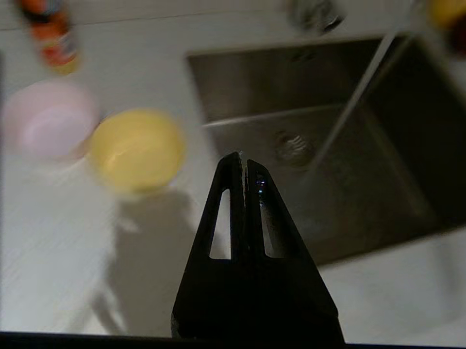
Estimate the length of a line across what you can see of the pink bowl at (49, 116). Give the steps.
Real size ≈ 12.2 cm
Edge pixels: (31, 156), (66, 79)
Size in pixels = √((66 - 31)² + (156 - 79)²) = 85 px
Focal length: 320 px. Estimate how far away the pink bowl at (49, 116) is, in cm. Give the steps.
Distance = focal length × real size / size in pixels = 320 × 12.2 / 85 = 45.9 cm
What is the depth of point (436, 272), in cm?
41.3
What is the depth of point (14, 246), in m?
0.38
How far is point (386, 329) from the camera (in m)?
0.38
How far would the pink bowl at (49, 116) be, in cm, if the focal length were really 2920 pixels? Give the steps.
Distance = focal length × real size / size in pixels = 2920 × 12.2 / 85 = 419.1 cm
